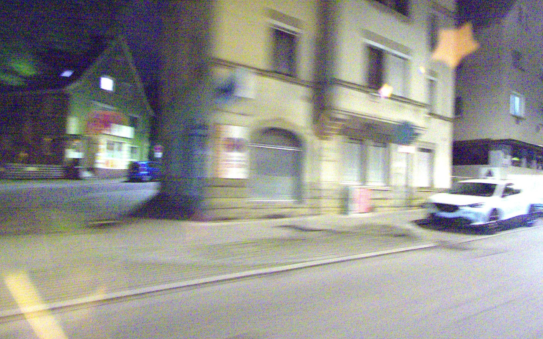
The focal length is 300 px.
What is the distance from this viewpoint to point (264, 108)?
30.7 ft

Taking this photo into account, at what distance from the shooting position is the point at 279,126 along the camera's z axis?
9643 mm

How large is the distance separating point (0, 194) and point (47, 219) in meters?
6.29

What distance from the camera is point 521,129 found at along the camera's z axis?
61.0ft

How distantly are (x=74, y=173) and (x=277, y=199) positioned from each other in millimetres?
21151

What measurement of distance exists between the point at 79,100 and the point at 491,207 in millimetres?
28267

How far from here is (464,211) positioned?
837 cm

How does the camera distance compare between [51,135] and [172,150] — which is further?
[51,135]

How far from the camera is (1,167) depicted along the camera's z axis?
19.8 m

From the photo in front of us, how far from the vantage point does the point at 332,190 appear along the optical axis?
35.3 ft

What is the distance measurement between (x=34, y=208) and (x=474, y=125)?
2200 centimetres

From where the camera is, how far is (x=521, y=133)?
18.6 meters

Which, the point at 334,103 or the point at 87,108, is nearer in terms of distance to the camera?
the point at 334,103

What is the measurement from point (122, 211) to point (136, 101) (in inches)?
976

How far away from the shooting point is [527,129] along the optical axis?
1900 centimetres

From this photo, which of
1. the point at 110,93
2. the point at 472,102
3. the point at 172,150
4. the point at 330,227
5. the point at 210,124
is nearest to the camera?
the point at 330,227

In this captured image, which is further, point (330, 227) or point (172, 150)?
point (172, 150)

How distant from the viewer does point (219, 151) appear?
8610 millimetres

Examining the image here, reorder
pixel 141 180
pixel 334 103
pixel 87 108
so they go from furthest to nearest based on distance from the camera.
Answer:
pixel 87 108
pixel 141 180
pixel 334 103

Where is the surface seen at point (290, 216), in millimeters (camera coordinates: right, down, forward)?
(613, 1477, 9680)

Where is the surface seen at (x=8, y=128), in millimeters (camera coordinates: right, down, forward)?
(-22655, -3422, 26064)

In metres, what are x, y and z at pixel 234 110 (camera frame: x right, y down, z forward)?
(-1.09, -1.67, 8.85)

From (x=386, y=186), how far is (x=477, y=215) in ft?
13.5
